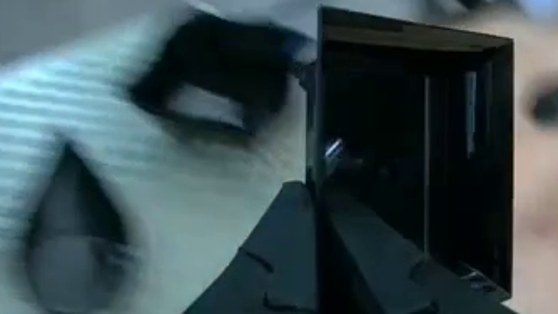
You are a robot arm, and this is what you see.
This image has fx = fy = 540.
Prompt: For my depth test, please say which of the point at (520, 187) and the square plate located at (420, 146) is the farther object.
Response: The point at (520, 187)

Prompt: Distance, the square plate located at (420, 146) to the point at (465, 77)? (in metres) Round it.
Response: Roughly 0.02 metres

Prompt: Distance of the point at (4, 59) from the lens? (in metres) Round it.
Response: Roughly 1.86 metres

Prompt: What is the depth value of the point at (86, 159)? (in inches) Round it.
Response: Roughly 10 inches

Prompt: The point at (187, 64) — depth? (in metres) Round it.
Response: Roughly 0.30 metres

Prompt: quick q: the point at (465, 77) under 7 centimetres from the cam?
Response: No

